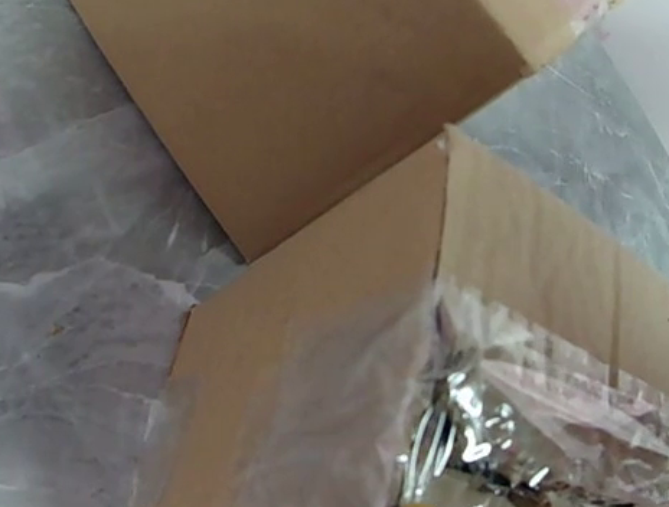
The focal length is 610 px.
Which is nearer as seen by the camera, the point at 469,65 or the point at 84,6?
the point at 469,65

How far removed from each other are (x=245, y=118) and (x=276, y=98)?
2.0 cm

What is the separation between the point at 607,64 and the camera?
0.574 m

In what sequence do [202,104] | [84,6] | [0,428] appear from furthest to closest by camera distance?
[84,6], [202,104], [0,428]

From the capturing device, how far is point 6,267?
0.686 ft

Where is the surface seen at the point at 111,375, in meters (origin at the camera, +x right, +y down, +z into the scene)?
(-0.087, 0.048, 0.221)

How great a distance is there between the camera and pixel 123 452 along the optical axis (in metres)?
0.214

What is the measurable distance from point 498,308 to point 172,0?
0.171 m

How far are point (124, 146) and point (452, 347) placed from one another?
0.202 m

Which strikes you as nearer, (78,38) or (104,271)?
(104,271)

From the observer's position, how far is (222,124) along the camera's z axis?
0.742 ft

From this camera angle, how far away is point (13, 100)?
22.8cm

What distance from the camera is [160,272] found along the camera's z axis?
24.6 centimetres

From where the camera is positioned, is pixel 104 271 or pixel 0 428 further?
pixel 104 271

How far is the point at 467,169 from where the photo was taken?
0.373 feet

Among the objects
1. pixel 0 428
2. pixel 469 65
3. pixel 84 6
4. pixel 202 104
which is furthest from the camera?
pixel 84 6

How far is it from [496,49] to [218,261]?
160mm

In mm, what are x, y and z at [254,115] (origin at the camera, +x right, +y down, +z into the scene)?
(-29, -49, 212)

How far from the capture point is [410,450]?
0.082 m

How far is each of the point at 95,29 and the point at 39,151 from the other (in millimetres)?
65

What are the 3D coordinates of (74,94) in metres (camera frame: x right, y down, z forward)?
(-0.116, -0.069, 0.245)

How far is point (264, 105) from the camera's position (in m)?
0.206

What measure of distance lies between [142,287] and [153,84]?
0.278ft
